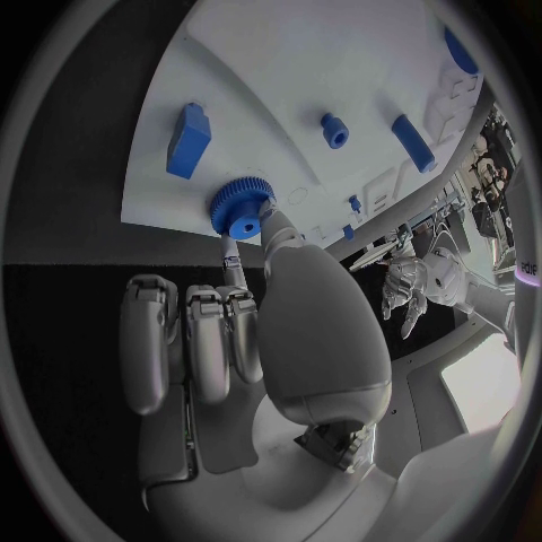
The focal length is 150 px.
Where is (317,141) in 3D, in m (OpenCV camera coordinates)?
(0.035, -0.070, 0.086)

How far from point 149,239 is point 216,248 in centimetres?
8.5

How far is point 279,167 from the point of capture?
11.1 cm

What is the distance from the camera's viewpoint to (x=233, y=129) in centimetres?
7.4

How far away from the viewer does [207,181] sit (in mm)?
98

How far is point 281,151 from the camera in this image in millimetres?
98

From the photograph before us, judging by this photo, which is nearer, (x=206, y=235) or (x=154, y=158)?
(x=154, y=158)

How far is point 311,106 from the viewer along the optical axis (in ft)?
0.207

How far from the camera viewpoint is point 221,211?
0.114m

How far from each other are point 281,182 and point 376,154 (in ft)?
0.331

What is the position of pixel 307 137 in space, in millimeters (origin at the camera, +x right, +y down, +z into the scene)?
(26, -68, 81)

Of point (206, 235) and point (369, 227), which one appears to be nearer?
point (206, 235)

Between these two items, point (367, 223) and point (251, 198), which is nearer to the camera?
point (251, 198)

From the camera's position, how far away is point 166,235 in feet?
0.434

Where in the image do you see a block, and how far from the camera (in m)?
[189, 140], 0.048 m

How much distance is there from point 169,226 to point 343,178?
179mm

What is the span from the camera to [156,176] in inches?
3.03

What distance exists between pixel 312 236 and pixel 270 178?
16.8cm

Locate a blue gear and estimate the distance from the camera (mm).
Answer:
(237, 208), 114 mm
